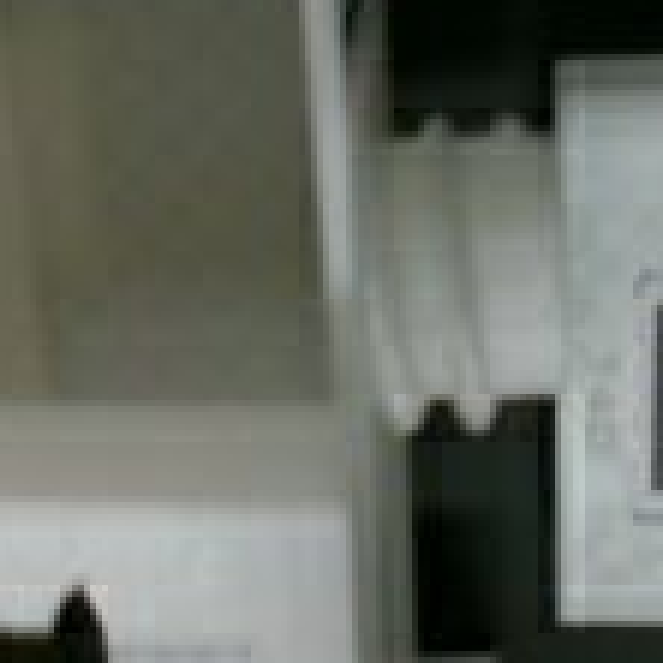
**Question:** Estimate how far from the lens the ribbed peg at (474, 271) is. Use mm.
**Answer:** 115 millimetres.

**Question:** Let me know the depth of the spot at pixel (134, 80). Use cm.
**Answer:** 15.5 centimetres.

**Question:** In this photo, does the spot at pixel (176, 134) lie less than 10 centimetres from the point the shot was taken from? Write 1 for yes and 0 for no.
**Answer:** 0

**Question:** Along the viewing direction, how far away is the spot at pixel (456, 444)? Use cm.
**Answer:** 16.7 centimetres.

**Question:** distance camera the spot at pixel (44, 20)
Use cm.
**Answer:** 15.5 centimetres.

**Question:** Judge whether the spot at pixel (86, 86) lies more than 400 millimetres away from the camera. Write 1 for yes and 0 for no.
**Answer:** 0

